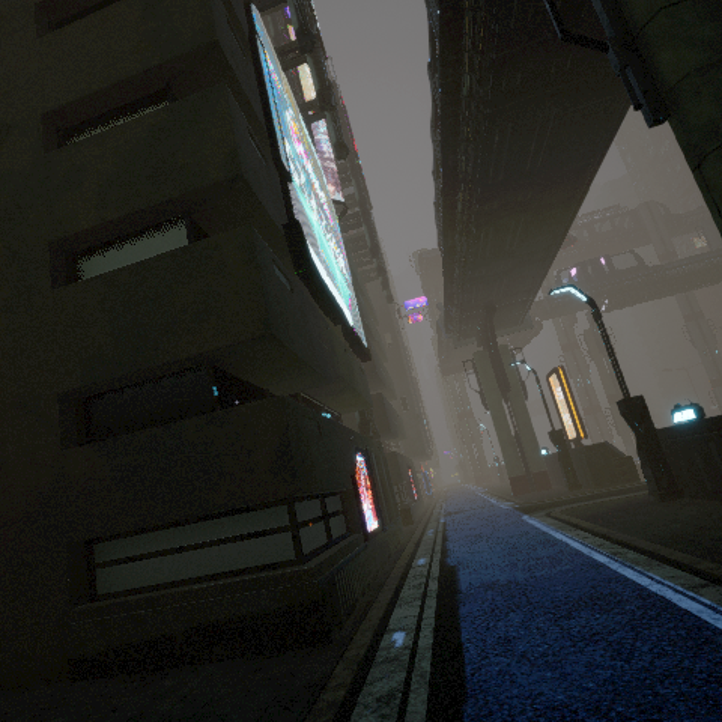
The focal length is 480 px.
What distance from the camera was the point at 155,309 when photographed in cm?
798

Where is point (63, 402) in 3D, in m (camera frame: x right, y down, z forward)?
(-5.25, 0.73, 8.04)

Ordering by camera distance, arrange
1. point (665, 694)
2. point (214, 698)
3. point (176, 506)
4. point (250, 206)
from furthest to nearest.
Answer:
1. point (250, 206)
2. point (176, 506)
3. point (214, 698)
4. point (665, 694)

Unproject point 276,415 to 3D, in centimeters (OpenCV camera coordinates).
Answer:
(-131, 84, 719)

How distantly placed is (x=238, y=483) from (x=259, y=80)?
906 centimetres

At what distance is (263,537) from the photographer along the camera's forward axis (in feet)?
23.9

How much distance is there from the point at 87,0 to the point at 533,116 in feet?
38.2

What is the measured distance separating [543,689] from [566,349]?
231 feet

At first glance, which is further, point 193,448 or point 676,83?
point 193,448

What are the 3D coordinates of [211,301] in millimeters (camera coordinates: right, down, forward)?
(-2503, -978, 7827)

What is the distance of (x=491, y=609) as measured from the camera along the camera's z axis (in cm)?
678

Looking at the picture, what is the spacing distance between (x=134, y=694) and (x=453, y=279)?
2373 centimetres

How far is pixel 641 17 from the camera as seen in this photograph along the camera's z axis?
20.3 feet

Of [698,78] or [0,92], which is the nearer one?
[698,78]

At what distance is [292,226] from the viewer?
34.7ft

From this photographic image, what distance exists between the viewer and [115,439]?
24.8 ft

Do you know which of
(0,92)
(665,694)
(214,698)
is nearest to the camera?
(665,694)

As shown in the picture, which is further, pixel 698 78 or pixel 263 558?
pixel 263 558

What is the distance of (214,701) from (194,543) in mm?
2684

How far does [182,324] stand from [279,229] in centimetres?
345

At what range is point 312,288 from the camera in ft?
38.2

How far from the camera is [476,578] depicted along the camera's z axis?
29.4 feet

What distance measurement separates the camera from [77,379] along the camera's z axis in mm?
7929
